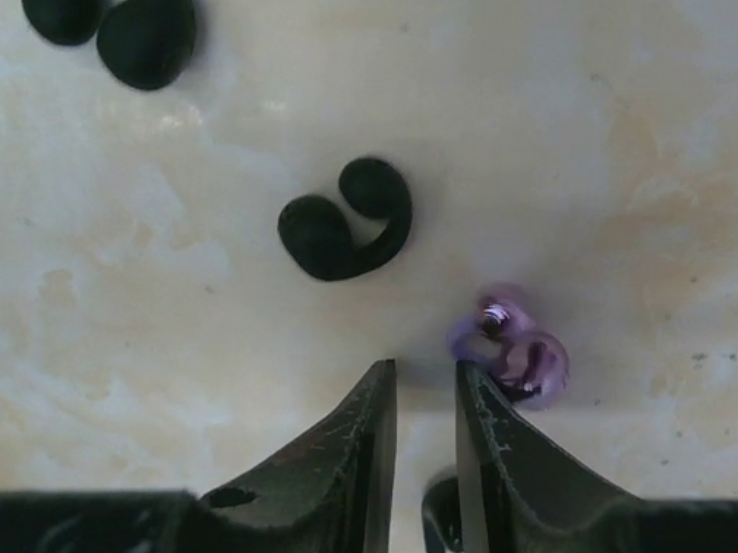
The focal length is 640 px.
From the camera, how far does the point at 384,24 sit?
115 mm

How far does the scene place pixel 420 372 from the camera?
0.152 m

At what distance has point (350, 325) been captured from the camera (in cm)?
14.7

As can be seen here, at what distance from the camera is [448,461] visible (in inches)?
6.52

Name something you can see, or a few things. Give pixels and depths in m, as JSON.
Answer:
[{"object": "black earbud", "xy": [321, 237], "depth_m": 0.125}]

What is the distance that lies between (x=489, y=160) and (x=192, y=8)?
60 mm

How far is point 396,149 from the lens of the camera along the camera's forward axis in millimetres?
126

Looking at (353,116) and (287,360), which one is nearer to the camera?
(353,116)

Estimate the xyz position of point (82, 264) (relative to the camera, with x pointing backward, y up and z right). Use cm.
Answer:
(-14.6, 0.3, -6.2)

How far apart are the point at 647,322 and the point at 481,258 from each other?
0.141 ft

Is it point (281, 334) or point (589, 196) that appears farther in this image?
point (281, 334)

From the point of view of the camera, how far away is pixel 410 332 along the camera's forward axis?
14.7cm

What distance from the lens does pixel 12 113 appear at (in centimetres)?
13.0

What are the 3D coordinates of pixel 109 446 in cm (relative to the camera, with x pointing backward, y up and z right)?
(-17.2, -4.5, -6.7)

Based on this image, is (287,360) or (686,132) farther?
(287,360)

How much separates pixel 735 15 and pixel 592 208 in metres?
0.044

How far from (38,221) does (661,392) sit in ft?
0.483

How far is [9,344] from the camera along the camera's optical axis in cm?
15.8
